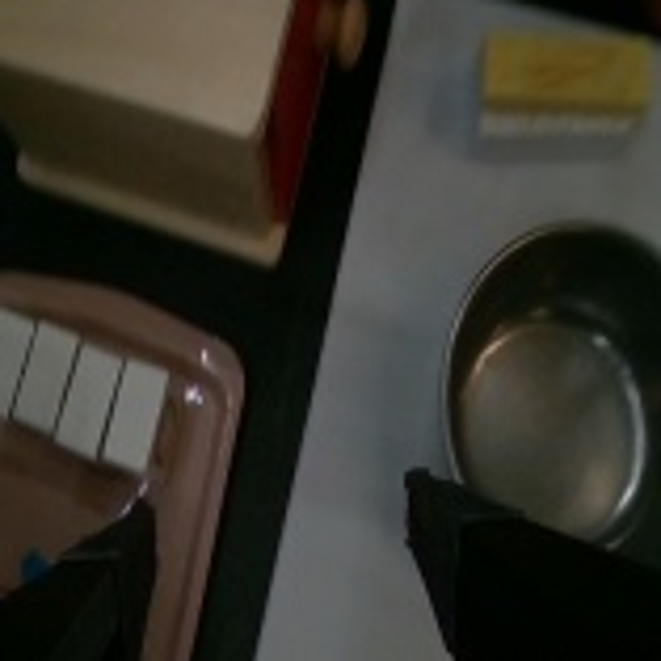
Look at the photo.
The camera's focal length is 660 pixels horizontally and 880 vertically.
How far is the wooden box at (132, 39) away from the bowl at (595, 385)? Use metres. The distance of the wooden box at (132, 39) from the bowl at (595, 385) is about 0.233 metres.
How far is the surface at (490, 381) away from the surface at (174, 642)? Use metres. The distance of the surface at (490, 381) from the surface at (174, 642) is about 0.176 metres.
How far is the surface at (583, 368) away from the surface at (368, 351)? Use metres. The distance of the surface at (583, 368) from the surface at (368, 351) is about 0.100 metres.
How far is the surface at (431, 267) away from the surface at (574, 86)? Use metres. The distance of the surface at (431, 267) from the surface at (574, 86) is about 0.087 metres.
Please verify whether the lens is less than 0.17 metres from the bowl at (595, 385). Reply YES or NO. NO
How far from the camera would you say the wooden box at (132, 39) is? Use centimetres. The wooden box at (132, 39) sits 26.0 centimetres from the camera.
